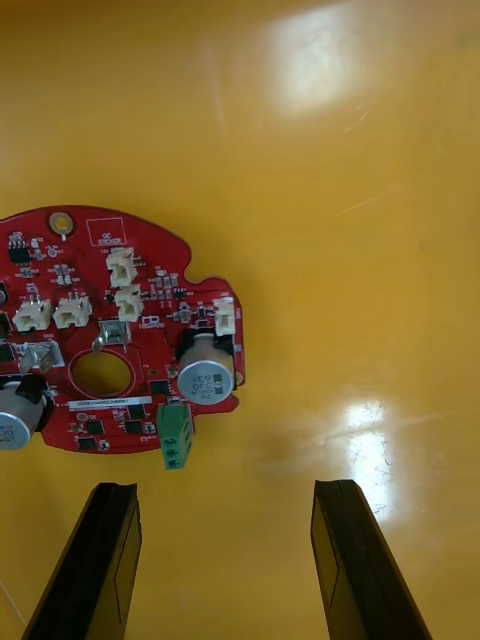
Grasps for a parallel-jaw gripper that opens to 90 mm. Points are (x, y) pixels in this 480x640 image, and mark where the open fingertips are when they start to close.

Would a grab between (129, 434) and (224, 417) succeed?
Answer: Yes

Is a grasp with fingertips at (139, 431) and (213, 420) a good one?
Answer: Yes

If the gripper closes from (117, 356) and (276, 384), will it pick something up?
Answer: Yes

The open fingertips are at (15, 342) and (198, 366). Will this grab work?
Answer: No

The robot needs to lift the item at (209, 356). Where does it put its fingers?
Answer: [[98, 320], [305, 371]]

